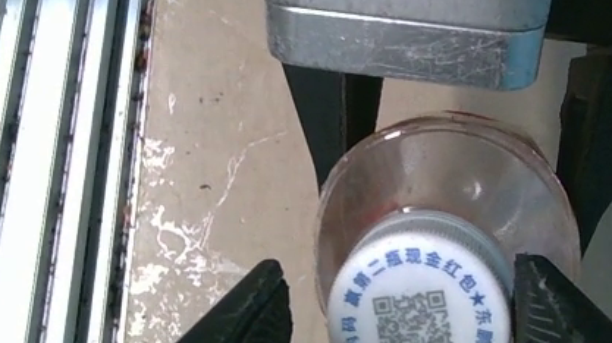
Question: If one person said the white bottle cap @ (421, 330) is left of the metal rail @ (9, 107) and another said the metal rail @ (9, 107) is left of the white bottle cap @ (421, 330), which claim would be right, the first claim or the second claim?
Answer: The second claim.

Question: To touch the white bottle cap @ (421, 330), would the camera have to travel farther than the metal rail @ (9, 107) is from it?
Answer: No.

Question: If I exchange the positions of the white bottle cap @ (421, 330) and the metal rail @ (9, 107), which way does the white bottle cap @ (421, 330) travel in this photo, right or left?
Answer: Left.

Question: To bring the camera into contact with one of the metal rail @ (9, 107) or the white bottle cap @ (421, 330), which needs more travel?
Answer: The metal rail.

